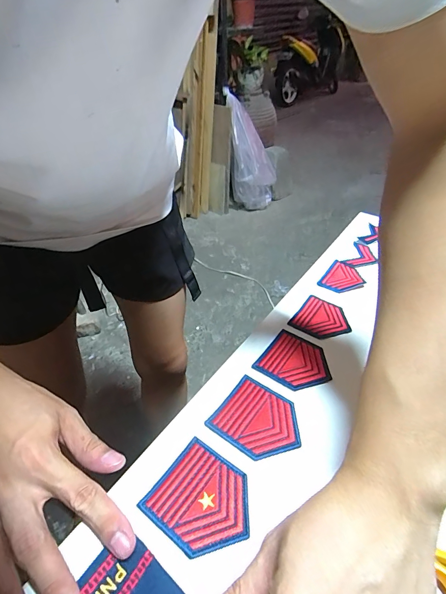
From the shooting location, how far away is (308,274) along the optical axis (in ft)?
1.487

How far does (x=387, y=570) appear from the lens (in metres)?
0.162

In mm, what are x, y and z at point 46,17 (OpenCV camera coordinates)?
(-78, -123, 147)

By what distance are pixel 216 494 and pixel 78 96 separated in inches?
10.61

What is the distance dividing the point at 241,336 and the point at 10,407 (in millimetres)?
1111

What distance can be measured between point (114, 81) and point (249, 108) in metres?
2.194

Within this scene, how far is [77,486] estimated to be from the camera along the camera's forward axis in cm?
22.7

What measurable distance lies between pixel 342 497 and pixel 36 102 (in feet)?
0.881

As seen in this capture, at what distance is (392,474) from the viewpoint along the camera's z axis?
7.17 inches

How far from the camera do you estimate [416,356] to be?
196 mm

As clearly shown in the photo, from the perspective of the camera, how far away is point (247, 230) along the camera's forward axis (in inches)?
78.59

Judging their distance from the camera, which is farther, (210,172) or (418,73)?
(210,172)

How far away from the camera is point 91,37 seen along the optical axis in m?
0.157

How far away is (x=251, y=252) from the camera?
1.784 metres

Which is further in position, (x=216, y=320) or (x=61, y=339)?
(x=216, y=320)

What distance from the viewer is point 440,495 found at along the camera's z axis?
0.578 feet

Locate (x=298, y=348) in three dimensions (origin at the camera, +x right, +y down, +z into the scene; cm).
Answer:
(7.9, 5.4, 35.1)

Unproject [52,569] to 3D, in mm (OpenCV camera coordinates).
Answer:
(-99, 158, 194)

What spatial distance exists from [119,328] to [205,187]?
107.1 cm

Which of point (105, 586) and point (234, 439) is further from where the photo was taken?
point (234, 439)

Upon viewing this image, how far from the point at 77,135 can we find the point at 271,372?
25.1 cm

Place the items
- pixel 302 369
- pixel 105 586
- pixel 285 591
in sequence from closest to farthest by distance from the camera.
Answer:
pixel 285 591, pixel 105 586, pixel 302 369

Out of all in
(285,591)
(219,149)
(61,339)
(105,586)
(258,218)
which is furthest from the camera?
(258,218)
